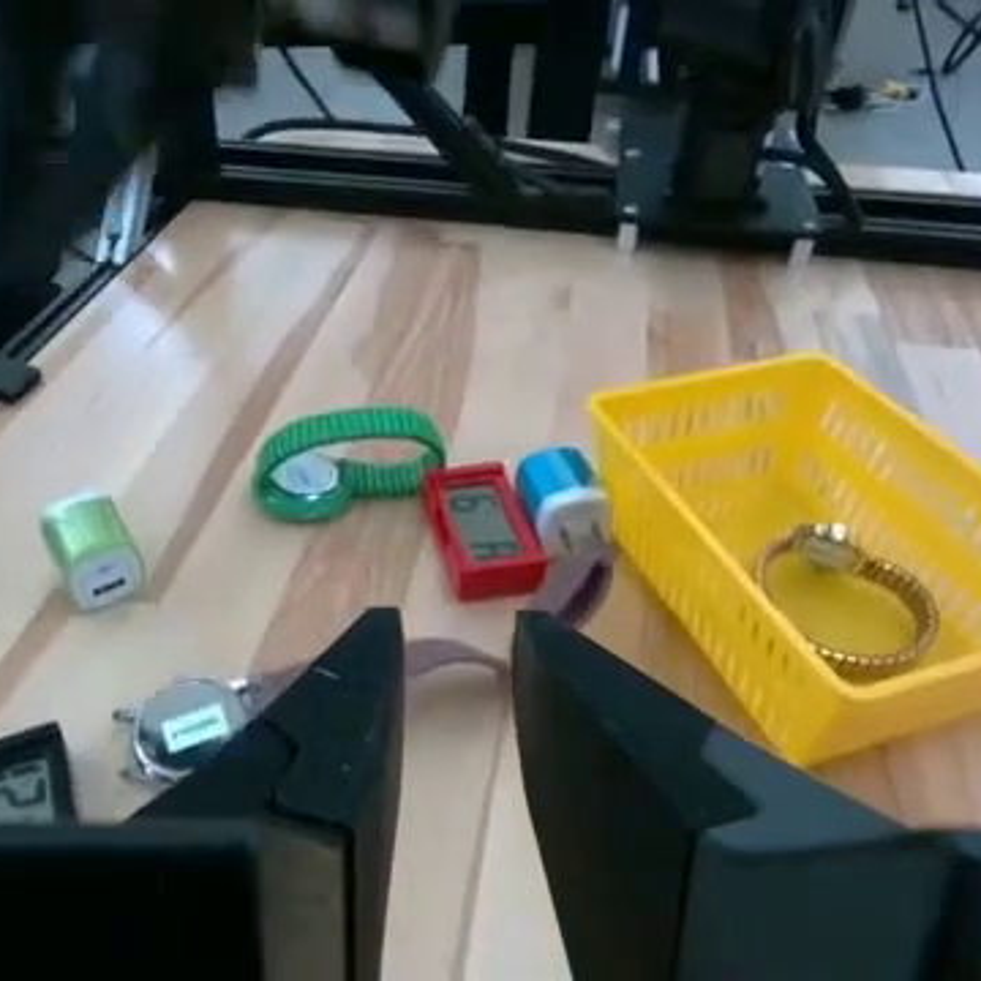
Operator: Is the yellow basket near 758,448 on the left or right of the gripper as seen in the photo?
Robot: Right
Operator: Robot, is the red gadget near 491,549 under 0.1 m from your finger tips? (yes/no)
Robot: No
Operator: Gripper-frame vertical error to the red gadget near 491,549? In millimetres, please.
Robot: Down: 84 mm
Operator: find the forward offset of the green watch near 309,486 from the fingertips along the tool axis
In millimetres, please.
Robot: Approx. 253 mm
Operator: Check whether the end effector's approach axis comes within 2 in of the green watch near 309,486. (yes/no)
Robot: No
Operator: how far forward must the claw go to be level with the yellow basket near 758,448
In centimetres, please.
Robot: Approx. 25.8 cm
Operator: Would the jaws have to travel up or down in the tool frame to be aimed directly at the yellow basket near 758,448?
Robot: Down
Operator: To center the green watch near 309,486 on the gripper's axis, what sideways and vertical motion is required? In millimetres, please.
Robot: Left: 39 mm / down: 72 mm
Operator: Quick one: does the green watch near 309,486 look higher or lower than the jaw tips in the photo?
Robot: Higher
